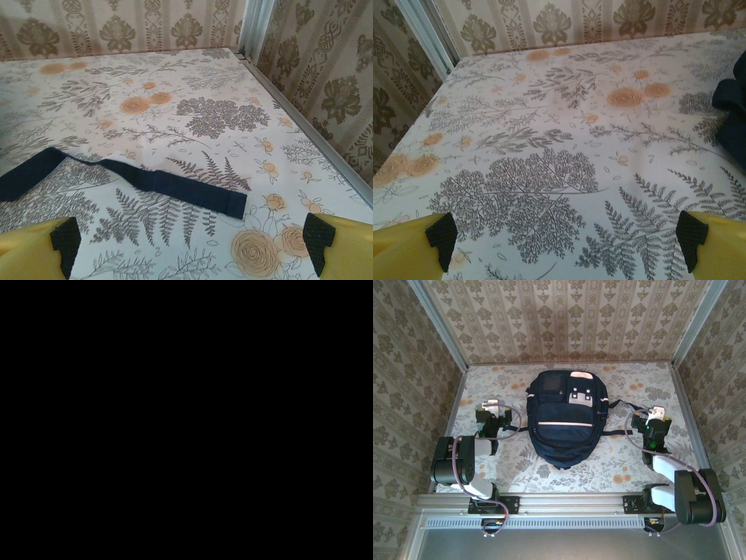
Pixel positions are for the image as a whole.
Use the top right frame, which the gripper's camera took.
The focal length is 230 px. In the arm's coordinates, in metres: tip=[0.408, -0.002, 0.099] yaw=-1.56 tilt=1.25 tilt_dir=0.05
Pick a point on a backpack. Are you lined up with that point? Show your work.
Backpack: pixel (731, 105)
Where the gripper would land, going straight down: (581, 279)
Error right in the picture ≈ 0.140 m
Error up in the picture ≈ 0.114 m
Picture right, in the arm's axes = (cos(yaw), sin(yaw)) = (cos(-1.56), sin(-1.56)) = (0.011, -1.000)
Picture up, in the arm's axes = (-sin(yaw), cos(yaw)) = (1.000, 0.011)
Move = error right × picture right + error up × picture up = 0.140 × (0.011, -1.000) + 0.114 × (1.000, 0.011) = (0.116, -0.139) m
Target = tip + move = (0.408, -0.002) + (0.116, -0.139) = (0.524, -0.141) m
Distance to move = √(0.116² + (-0.139)²) = 0.181 m
Lined up (within 0.02 m)? 0.181 ≥ 0.02, so no
